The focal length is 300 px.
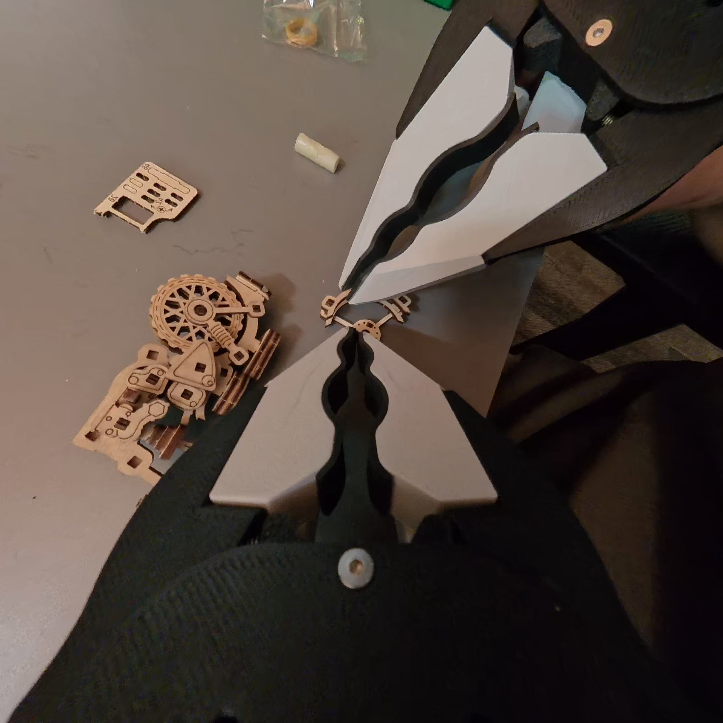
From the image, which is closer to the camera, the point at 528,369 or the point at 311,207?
the point at 311,207

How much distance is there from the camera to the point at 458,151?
4.32 inches

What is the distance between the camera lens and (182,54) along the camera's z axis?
177 mm

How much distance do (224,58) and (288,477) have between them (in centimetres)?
24.8

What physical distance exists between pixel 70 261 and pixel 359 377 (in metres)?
0.140

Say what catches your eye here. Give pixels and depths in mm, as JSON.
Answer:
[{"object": "table", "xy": [98, 98], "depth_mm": 157}]

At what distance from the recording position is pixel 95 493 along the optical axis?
0.117 metres

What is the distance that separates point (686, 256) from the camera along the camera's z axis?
0.203 m

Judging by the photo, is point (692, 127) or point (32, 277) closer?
point (692, 127)

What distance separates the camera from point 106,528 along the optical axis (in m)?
0.115

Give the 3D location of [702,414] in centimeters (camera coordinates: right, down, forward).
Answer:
(16.6, 2.6, 14.7)

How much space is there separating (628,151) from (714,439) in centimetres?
13.2

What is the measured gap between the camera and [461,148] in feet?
0.356

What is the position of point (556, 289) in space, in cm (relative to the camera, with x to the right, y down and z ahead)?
(78.6, -29.2, 122.1)

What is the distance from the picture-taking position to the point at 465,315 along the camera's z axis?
0.181m

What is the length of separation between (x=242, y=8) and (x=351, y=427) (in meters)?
0.275

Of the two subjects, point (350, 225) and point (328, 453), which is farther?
point (350, 225)

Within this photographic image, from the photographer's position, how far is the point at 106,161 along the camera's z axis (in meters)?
0.150
